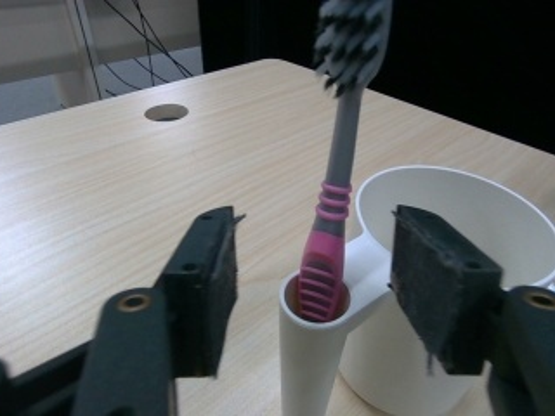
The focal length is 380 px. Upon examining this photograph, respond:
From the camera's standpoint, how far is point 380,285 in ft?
0.38

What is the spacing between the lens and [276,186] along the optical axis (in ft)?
1.08

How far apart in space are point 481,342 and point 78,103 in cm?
187.8

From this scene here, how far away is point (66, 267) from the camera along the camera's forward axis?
0.25 meters

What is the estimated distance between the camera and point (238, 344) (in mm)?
207

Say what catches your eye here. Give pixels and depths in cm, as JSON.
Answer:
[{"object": "toothbrush", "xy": [337, 182], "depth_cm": 9.8}, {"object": "narrow white tube-shaped holder", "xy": [311, 345], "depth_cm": 10.9}]

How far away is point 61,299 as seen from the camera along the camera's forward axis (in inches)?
8.96

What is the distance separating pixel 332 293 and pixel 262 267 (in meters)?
0.15

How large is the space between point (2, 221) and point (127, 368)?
29.5 centimetres

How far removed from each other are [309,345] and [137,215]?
0.22 metres

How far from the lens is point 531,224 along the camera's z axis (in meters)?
0.15

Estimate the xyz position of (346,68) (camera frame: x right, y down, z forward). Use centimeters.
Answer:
(1.4, -2.9, 7.7)

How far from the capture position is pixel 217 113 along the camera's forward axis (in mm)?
445

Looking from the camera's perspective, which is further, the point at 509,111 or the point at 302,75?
the point at 509,111

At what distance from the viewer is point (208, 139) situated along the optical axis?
0.40 meters

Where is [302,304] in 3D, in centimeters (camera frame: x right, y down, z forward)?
(0.8, 2.9, 11.3)

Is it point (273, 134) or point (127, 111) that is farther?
point (127, 111)

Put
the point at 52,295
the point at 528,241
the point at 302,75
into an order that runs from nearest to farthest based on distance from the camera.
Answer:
the point at 528,241 < the point at 52,295 < the point at 302,75
